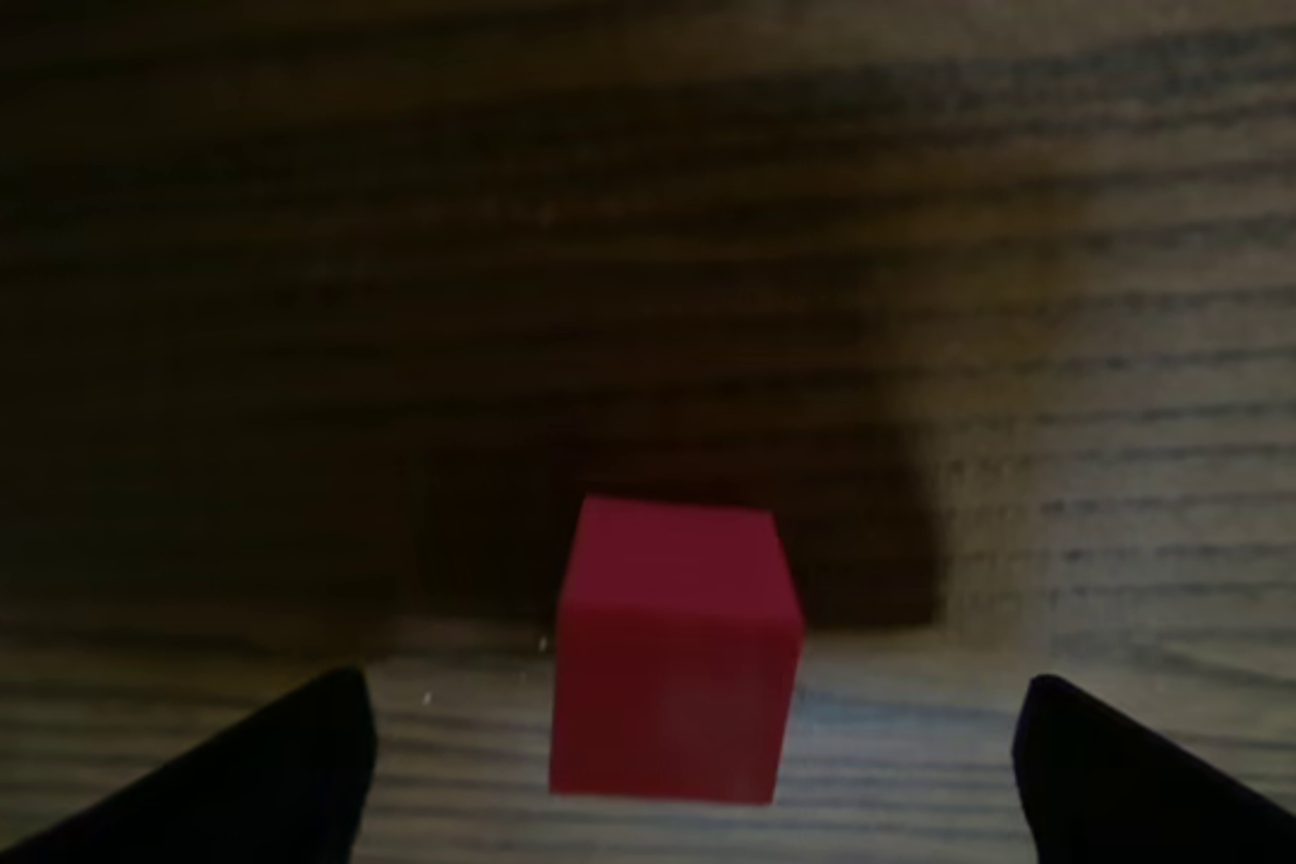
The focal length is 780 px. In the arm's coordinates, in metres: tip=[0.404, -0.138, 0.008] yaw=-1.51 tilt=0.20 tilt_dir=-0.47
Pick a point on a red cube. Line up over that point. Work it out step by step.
Red cube: pixel (670, 649)
Going straight down, the gripper lands at: (685, 721)
Offset right in the picture ≈ -0.002 m
Offset up in the picture ≈ 0.018 m
Picture right, in the arm's axes = (cos(yaw), sin(yaw)) = (cos(-1.51), sin(-1.51)) = (0.061, -0.998)
Picture up, in the arm's axes = (-sin(yaw), cos(yaw)) = (0.998, 0.061)
Move = offset right × picture right + offset up × picture up = -0.002 × (0.061, -0.998) + 0.018 × (0.998, 0.061) = (0.018, 0.003) m
Target = tip + move = (0.404, -0.138) + (0.018, 0.003) = (0.422, -0.135) m
Distance to move = √(0.018² + 0.003²) = 0.018 m
Already lined up (within 0.02 m)? 0.018 < 0.02, so yes
